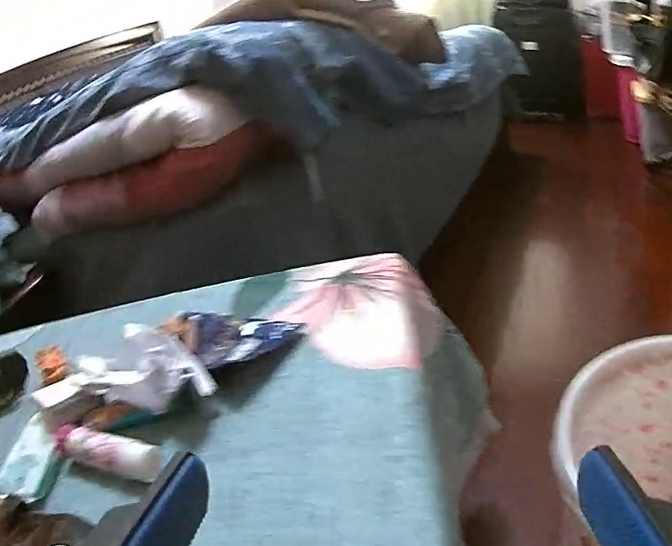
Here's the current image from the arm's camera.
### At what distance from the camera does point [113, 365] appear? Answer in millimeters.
About 314 mm from the camera.

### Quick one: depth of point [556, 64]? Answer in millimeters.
I'd estimate 2280 mm.

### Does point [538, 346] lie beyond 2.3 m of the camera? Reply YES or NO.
NO

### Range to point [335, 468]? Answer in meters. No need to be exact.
Looks like 0.24 m.

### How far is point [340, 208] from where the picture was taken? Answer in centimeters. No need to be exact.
Approximately 79 cm.

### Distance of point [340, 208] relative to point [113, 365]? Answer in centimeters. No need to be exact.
Somewhere around 53 cm.

